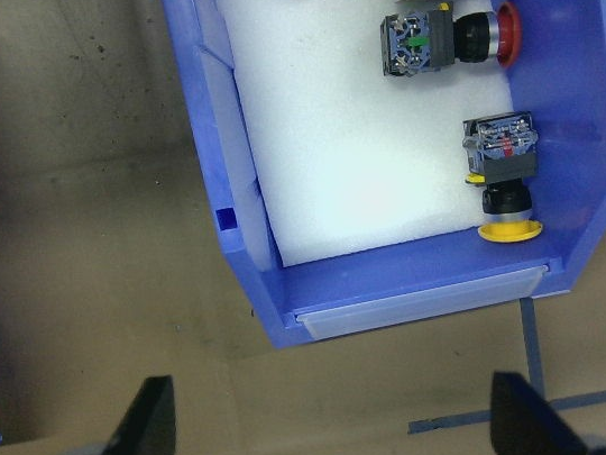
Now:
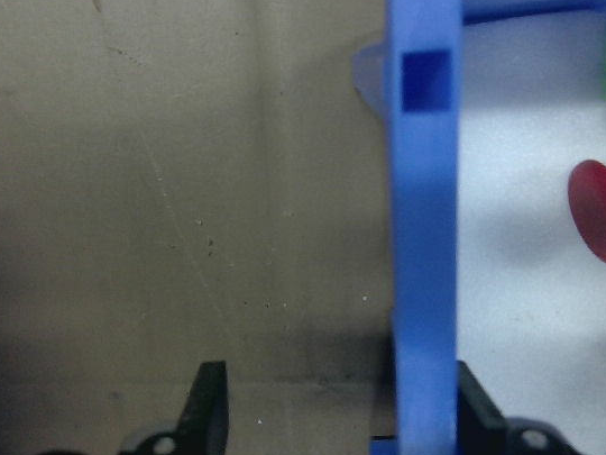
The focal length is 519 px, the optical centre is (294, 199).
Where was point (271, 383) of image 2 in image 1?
[159, 151]
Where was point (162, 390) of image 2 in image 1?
[85, 170]
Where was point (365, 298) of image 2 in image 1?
hidden
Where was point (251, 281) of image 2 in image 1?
[134, 74]
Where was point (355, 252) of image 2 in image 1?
hidden
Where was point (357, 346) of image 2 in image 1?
hidden
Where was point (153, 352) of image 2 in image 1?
[75, 140]
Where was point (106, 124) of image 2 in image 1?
out of view
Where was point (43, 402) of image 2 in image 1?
[2, 196]
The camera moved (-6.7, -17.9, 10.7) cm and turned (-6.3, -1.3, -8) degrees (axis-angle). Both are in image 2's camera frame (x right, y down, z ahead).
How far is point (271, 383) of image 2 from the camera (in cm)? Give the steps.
Same point in image 1: (159, 151)
Lens distortion: small
With the camera's turn undone = (159, 151) rotated by (6.3, 1.3, 8) degrees = (181, 75)
Parallax in y = 75 - 383 = -308 px
Pixels from centre = 75 - 199 = -124 px
Depth = (focal length × move down - pixels from centre × move ahead) / parallax = (519 × (-17.9) - (-124) × 10.7) / (-308) = (-9290.1 - (-1326.8)) / (-308) = -7963.3 / (-308) = 25.9 cm
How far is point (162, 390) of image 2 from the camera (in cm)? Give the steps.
Same point in image 1: (85, 170)
Lens distortion: small
With the camera's turn undone = (85, 170) rotated by (6.3, 1.3, 8) degrees = (106, 84)
Parallax in y = 84 - 390 = -306 px
Pixels from centre = 84 - 199 = -115 px
Depth = (focal length × move down - pixels from centre × move ahead) / parallax = (519 × (-17.9) - (-115) × 10.7) / (-306) = (-9290.1 - (-1230.5)) / (-306) = -8059.6 / (-306) = 26.3 cm
